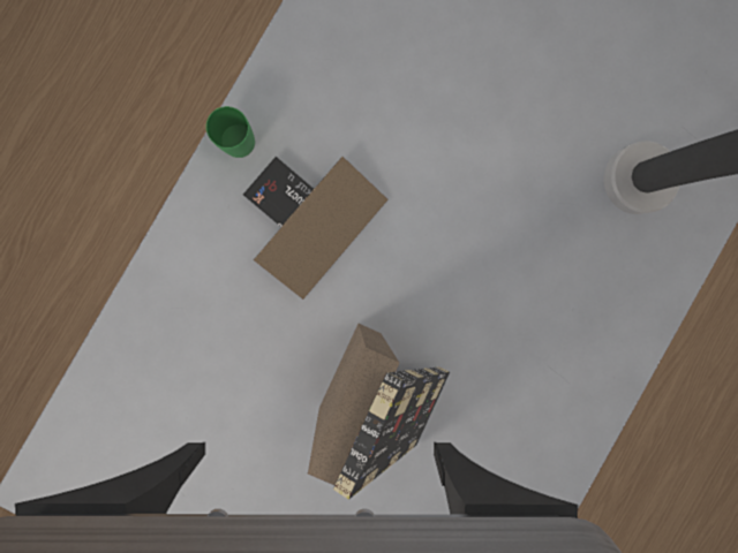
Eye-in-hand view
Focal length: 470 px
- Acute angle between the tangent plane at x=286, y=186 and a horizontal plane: 0 degrees
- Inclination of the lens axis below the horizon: 87 degrees
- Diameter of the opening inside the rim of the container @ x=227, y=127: 1.8 in
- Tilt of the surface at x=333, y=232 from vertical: 74 degrees
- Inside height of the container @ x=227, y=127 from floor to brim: 2.1 in
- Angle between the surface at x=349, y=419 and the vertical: 90 degrees
